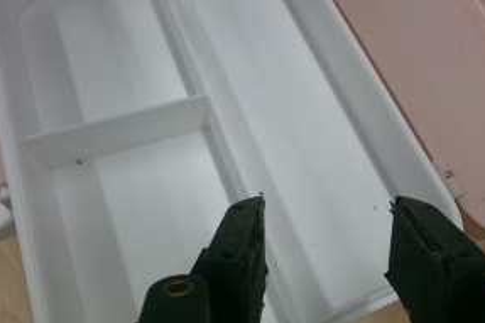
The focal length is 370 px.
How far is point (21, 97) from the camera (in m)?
0.155
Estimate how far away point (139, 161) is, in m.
0.165
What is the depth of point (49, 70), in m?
0.174
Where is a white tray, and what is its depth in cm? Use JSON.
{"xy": [183, 105], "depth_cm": 16.1}
